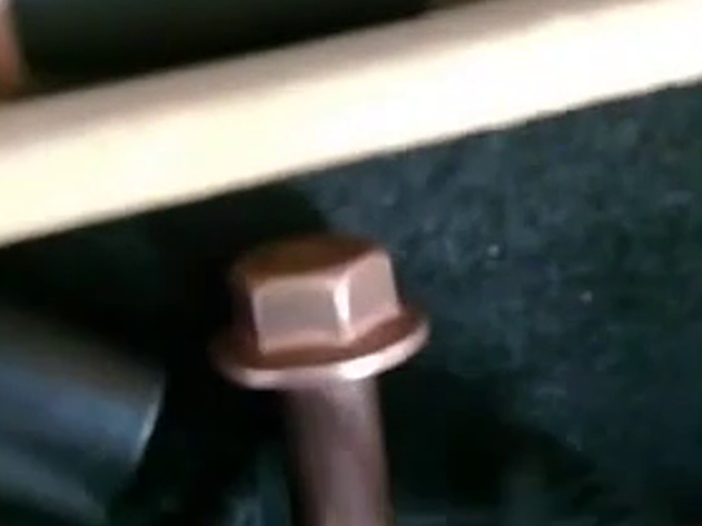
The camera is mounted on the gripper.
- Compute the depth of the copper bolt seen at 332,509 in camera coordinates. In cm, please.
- 11.0 cm
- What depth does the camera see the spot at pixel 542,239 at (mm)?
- 122 mm
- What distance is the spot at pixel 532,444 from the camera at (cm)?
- 12.4 cm
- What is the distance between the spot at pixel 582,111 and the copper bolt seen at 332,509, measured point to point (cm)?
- 4.8 cm
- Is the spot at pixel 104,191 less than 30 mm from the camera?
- no
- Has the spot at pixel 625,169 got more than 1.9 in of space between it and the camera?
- yes
